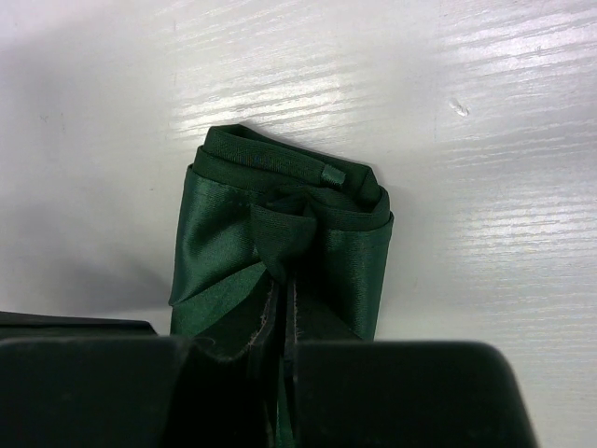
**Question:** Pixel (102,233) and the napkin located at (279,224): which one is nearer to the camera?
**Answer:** the napkin located at (279,224)

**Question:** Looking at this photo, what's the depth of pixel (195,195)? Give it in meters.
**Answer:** ~0.140 meters

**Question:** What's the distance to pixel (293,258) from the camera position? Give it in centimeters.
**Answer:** ~13.1 centimeters

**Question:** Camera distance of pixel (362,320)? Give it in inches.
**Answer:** ~5.5 inches

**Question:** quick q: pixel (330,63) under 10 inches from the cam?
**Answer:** yes

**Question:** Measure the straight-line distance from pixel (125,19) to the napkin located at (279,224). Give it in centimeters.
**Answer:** ~10.0 centimeters

